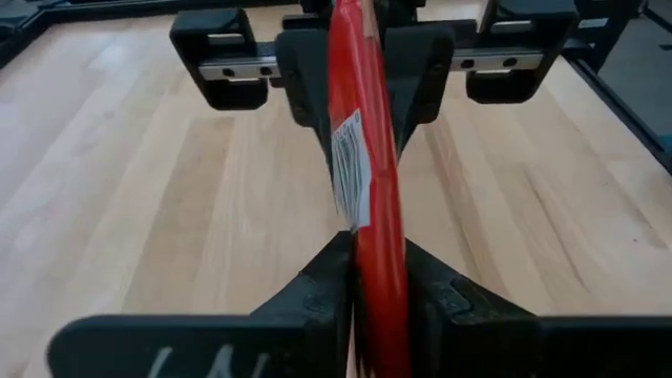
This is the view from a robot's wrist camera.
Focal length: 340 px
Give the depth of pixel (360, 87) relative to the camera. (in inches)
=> ~3.6 inches
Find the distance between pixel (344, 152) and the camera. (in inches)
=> ~3.9 inches
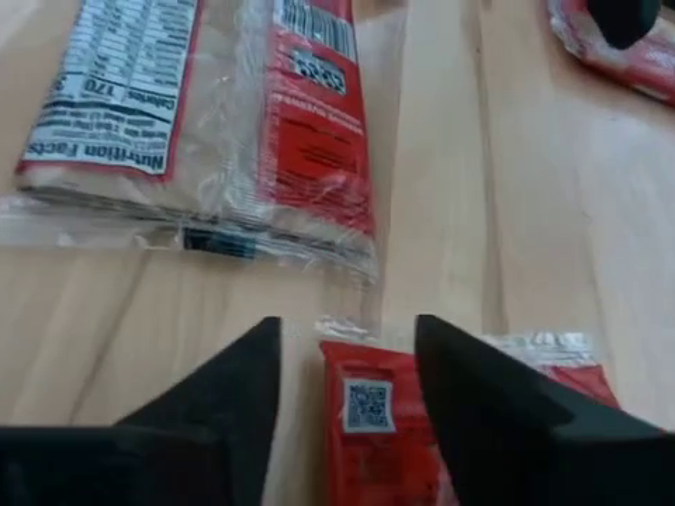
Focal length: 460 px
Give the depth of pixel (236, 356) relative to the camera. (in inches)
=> ~3.1 inches
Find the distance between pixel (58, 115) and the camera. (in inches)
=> ~4.7 inches
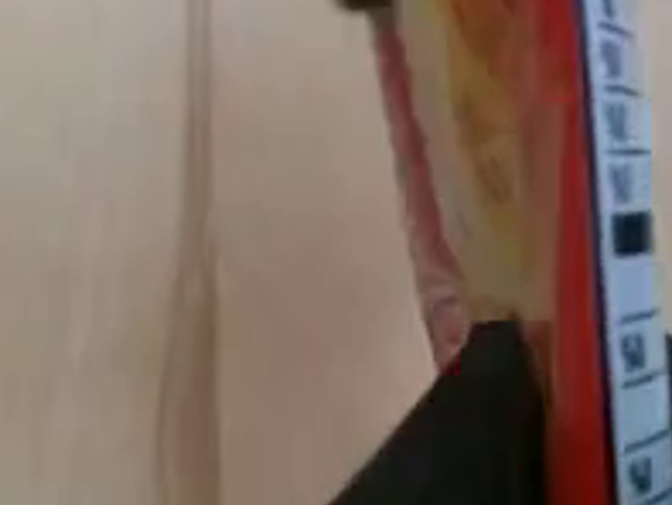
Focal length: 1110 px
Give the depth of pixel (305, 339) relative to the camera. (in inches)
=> ~7.8 inches
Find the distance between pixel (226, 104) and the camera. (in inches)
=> ~8.7 inches
